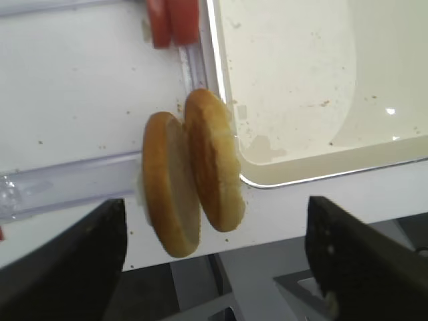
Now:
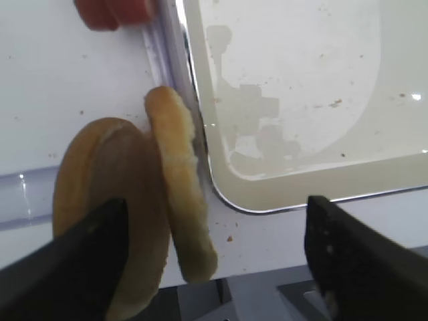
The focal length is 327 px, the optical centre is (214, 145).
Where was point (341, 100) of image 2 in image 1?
[328, 101]
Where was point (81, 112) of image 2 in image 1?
[128, 112]
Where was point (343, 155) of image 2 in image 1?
[331, 144]
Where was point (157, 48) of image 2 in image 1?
[190, 62]
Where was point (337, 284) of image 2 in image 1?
on the gripper
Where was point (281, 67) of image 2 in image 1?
[283, 76]
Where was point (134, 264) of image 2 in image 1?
[186, 214]
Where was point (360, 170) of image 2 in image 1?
[345, 156]
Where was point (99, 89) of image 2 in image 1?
[144, 93]
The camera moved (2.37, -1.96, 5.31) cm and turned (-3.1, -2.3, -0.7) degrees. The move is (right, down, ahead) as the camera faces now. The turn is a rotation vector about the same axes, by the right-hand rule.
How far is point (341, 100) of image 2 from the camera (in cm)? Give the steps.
In image 1: (328, 101)
Lens distortion: small
With the camera's turn undone = (328, 101) rotated by (3.1, 2.3, 0.7) degrees = (345, 84)
Parallax in y = 84 - 100 = -16 px
Pixels from centre = 84 - 145 = -61 px
Depth = (focal length * move down - pixels from centre * move ahead) / parallax = (327 * (-1.96) - (-61) * 5.31) / (-16) = (-640.92 - (-323.91)) / (-16) = -317.01 / (-16) = 19.8 cm
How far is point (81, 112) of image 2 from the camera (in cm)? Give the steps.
In image 1: (128, 112)
Lens distortion: small
With the camera's turn undone = (128, 112) rotated by (3.1, 2.3, 0.7) degrees = (142, 93)
Parallax in x = 142 - 81 = 61 px
Pixels from centre = 142 - 214 = -72 px
Depth = (focal length * move right - pixels from centre * move ahead) / parallax = (327 * 2.37 - (-72) * 5.31) / 61 = (774.99 - (-382.32)) / 61 = 1157.31 / 61 = 19.0 cm
